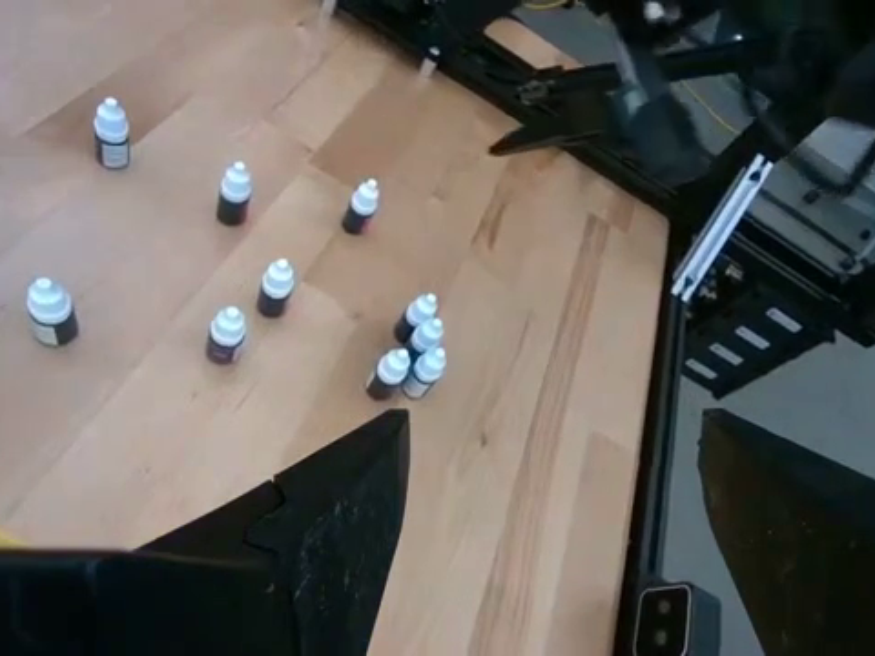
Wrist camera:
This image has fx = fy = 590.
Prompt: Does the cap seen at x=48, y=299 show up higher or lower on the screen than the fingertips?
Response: higher

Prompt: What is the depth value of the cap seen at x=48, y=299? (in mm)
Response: 285

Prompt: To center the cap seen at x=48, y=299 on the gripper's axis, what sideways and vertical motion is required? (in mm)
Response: left by 222, down by 26

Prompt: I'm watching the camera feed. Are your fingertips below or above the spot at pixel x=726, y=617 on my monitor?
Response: above

